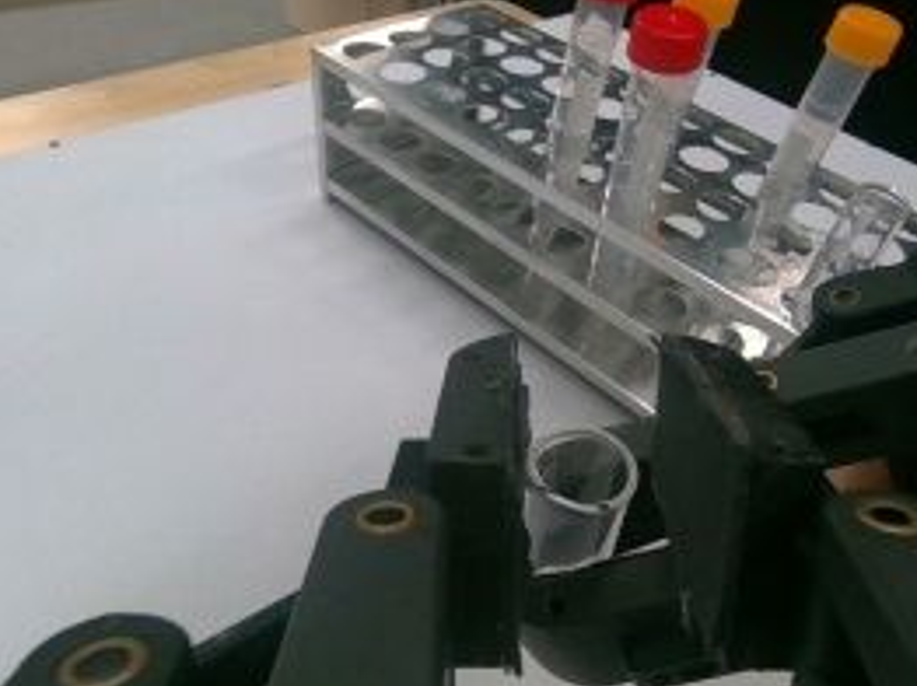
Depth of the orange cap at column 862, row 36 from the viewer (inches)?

9.3 inches or so.

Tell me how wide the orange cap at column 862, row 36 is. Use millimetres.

About 20 millimetres.

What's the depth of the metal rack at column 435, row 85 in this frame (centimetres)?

Maybe 30.1 centimetres.

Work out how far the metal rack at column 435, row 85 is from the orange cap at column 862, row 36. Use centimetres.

Around 15.5 centimetres.

